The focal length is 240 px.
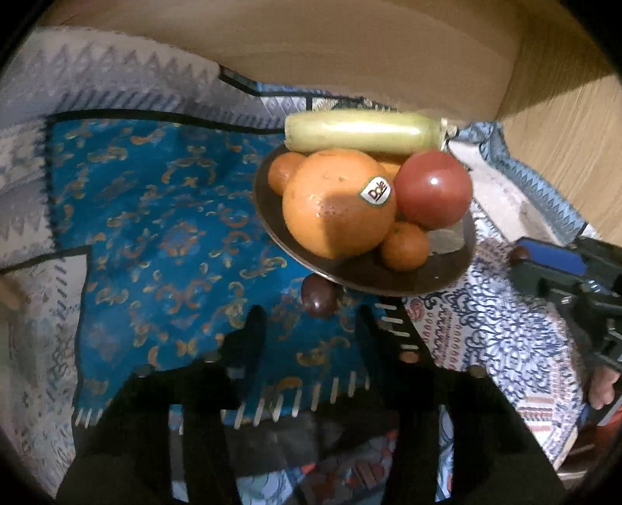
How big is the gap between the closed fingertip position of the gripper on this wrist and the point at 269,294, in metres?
0.028

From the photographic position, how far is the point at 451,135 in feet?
0.955

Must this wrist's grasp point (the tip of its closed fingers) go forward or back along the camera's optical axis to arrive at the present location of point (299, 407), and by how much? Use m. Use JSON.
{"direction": "back", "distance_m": 0.030}

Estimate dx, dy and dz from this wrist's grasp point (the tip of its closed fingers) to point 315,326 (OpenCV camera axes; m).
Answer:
(0.002, 0.009, 0.003)

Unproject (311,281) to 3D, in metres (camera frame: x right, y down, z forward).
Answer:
(0.000, 0.017, 0.131)

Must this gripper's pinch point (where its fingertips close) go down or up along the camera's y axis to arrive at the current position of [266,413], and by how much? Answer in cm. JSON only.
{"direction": "down", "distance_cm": 4.6}

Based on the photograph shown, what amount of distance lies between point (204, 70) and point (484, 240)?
29.0 centimetres

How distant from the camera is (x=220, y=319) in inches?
5.03

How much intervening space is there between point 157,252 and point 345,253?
0.126 metres

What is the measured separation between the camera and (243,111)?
20.4 cm

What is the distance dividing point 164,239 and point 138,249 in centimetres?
2.3

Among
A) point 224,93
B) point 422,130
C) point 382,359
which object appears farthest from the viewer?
point 224,93

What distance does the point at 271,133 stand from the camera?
0.761 feet

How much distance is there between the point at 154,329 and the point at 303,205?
11.5 centimetres

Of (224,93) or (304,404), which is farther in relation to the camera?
(224,93)

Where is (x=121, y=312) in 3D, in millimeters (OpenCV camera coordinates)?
(-124, 41, 116)

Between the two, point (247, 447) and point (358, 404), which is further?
point (358, 404)

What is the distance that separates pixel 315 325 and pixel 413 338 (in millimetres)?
61

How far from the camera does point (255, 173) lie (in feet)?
0.592

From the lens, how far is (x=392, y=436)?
0.090 meters

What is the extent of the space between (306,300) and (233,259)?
0.059 m

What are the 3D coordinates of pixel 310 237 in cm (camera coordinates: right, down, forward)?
(0.0, -0.7, 12.3)

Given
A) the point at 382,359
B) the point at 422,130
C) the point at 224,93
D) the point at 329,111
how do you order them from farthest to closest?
1. the point at 224,93
2. the point at 329,111
3. the point at 422,130
4. the point at 382,359

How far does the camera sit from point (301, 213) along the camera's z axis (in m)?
0.119

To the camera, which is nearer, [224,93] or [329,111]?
[329,111]

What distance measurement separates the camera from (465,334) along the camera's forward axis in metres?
0.130

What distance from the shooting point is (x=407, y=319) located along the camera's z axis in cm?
14.1
